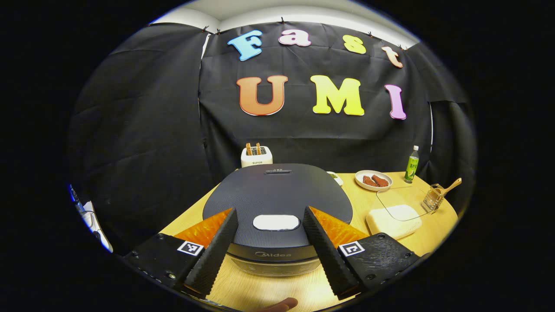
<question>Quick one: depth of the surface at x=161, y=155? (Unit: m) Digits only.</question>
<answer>0.574</answer>
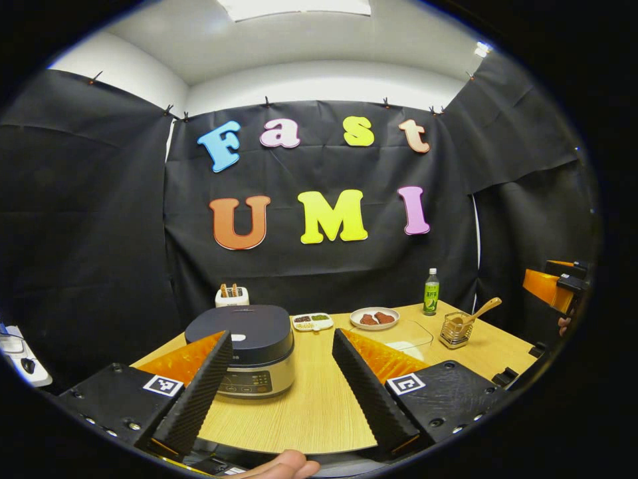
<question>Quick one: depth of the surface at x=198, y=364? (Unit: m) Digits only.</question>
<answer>0.080</answer>
